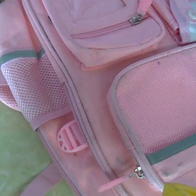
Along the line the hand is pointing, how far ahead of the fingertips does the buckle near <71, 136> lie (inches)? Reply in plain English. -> The approach-axis offset between the TCP and the buckle near <71, 136> is 4.1 in.
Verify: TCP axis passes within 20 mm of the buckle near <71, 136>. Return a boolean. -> false
